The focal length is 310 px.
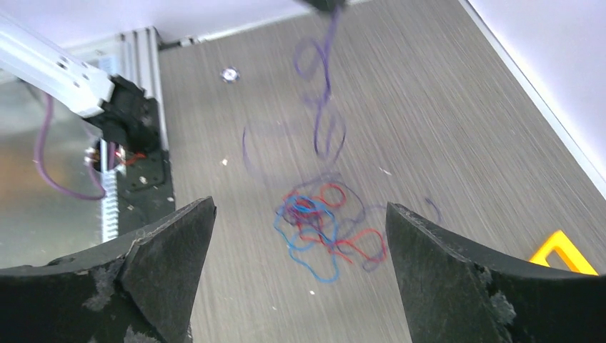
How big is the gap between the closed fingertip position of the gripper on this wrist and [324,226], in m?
0.378

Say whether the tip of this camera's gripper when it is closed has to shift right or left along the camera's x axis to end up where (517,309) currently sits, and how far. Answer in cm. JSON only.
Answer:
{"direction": "right", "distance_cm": 4.4}

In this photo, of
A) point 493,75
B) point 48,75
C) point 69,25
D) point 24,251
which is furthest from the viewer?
point 69,25

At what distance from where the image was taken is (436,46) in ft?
2.179

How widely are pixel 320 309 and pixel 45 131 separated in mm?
644

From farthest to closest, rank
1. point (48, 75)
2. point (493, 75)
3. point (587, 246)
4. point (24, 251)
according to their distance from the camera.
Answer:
point (493, 75) → point (24, 251) → point (587, 246) → point (48, 75)

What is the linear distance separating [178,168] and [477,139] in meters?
0.559

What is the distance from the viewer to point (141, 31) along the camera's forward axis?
2.375 ft

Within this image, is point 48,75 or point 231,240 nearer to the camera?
point 48,75

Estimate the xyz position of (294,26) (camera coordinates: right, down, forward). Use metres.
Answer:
(-0.023, -0.335, 0.708)

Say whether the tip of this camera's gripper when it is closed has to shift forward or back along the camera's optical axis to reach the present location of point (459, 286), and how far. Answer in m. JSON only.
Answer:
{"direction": "back", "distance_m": 0.070}

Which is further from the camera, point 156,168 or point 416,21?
point 416,21

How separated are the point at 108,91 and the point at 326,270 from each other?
430 mm

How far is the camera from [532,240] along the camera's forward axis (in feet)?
1.610

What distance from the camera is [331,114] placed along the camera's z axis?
60.6 cm

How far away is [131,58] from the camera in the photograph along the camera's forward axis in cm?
69.1

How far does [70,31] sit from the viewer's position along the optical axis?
0.678 metres

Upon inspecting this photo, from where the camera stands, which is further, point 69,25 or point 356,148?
point 69,25

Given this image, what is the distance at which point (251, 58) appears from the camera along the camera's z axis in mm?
675

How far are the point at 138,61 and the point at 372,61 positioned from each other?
1.702ft

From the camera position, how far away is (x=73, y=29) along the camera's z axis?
676 millimetres

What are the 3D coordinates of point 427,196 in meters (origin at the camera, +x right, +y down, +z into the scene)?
(0.211, 0.041, 0.530)

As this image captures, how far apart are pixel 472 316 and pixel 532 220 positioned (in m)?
0.546

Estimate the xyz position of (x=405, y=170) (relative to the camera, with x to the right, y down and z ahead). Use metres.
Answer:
(0.180, -0.004, 0.551)

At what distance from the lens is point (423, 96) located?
612 mm

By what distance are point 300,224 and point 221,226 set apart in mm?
136

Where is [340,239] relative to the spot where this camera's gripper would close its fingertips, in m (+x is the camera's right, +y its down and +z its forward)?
(0.062, 0.092, 0.359)
